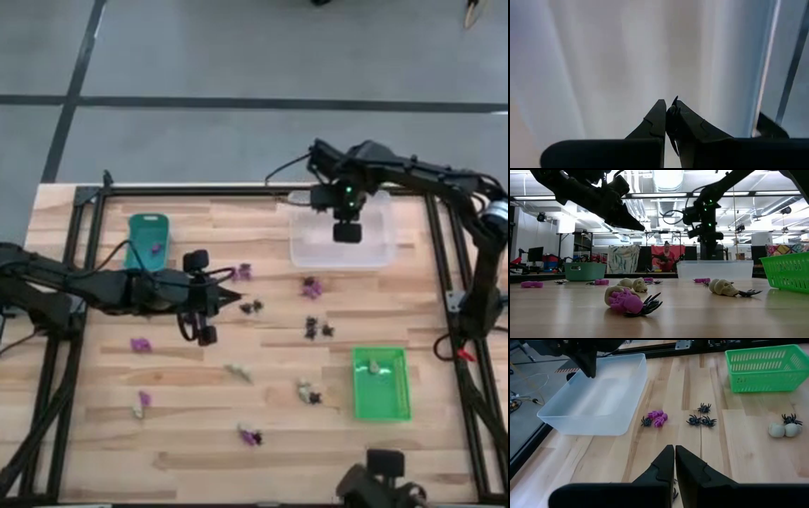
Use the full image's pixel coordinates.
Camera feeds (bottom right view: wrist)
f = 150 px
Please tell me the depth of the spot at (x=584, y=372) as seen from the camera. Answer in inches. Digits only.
13.2

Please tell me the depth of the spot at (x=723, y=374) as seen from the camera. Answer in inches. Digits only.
15.9

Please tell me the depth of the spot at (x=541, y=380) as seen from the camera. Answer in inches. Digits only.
104.6

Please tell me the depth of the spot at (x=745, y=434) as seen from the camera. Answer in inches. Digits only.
10.6

